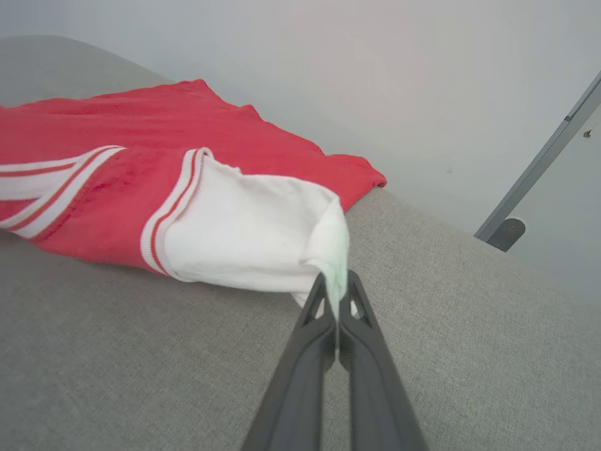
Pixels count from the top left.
Seen from the camera, which is farther off, the point at x=62, y=414 or the point at x=137, y=132?
point at x=137, y=132
Is the separation between the point at x=354, y=44 and the camera under 50 inches?
Yes.
Could you estimate how far the point at x=403, y=347 is from the camera? Answer in inches. Leave out the unit.
9
Which of the point at x=346, y=58 and the point at x=541, y=433 is at the greater distance from the camera?
point at x=346, y=58
distance from the point at x=137, y=132 to the point at x=113, y=93? Answer in inches. Leave out the unit.
6
